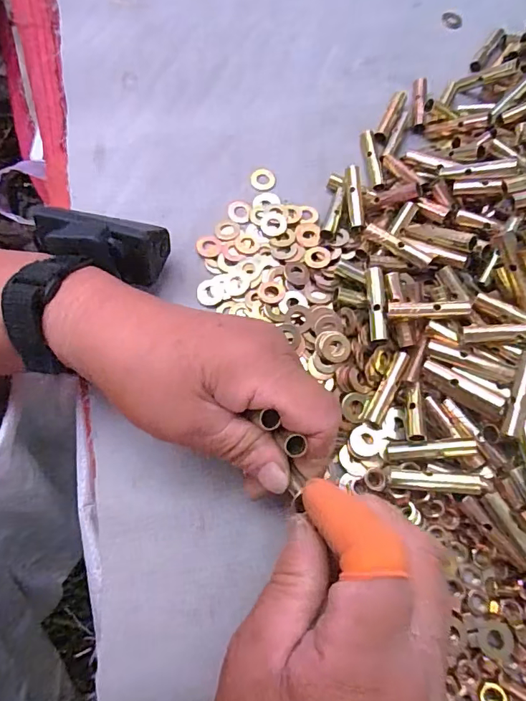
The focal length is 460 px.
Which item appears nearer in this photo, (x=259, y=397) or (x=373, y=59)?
(x=259, y=397)

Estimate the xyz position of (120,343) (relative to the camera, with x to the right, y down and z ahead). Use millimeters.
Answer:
(-59, -3, 192)

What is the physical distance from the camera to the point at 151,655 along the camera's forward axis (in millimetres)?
217

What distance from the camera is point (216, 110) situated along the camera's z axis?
0.324 m

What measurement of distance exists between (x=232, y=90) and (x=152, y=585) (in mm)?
323

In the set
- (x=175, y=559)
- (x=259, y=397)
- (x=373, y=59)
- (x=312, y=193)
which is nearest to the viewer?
(x=259, y=397)

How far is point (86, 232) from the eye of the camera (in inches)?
9.48

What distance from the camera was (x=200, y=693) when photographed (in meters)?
0.213

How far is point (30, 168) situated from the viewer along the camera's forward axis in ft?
1.374

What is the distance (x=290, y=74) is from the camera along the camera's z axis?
0.340m

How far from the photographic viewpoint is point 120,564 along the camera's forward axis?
23.2 centimetres

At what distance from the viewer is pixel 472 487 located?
0.228 meters

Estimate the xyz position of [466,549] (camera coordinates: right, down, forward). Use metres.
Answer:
(0.106, 0.103, 0.240)

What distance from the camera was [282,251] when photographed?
288mm

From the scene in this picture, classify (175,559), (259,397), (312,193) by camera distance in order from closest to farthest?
1. (259,397)
2. (175,559)
3. (312,193)

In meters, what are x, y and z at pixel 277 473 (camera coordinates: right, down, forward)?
(0.007, 0.055, 0.205)

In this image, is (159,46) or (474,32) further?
(474,32)

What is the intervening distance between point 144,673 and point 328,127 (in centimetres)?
34.8

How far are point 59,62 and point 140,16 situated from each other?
6.9 centimetres

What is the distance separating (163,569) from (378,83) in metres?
0.357

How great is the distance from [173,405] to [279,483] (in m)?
0.059

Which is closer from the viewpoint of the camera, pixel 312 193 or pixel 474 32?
pixel 312 193

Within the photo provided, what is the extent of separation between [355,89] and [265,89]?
6.8 cm
